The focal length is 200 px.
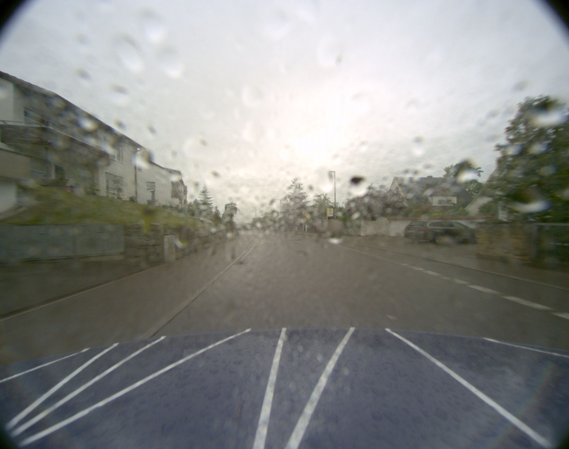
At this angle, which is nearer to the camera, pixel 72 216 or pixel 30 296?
pixel 30 296

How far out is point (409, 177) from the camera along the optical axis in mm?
36635

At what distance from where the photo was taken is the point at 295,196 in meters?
53.5

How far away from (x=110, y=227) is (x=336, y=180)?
2324 cm

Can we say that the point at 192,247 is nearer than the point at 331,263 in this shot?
No

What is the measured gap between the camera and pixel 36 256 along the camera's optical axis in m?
6.06

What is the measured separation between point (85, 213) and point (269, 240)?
53.7 feet

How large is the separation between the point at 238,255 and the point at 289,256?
113 inches

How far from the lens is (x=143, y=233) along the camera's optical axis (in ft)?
25.2

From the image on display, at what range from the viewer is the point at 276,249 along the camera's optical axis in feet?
45.5

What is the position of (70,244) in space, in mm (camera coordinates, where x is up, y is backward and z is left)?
(-625, -6410, 6798)

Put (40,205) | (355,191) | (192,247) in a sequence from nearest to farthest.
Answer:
(40,205)
(192,247)
(355,191)

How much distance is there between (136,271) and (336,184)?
23362 mm

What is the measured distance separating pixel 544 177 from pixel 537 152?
882 mm

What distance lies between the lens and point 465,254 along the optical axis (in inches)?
356

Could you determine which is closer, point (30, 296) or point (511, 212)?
point (30, 296)

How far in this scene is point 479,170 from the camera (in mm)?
40247

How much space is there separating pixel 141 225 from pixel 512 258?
45.7 feet

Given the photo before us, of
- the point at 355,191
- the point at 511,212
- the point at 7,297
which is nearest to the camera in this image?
the point at 7,297

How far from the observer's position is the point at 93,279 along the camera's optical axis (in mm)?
5527

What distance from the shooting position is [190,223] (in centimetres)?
1570

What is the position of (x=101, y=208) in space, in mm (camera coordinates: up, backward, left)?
(801, -10034, 9056)

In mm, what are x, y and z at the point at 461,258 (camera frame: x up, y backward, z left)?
(-1369, -7986, -7056)
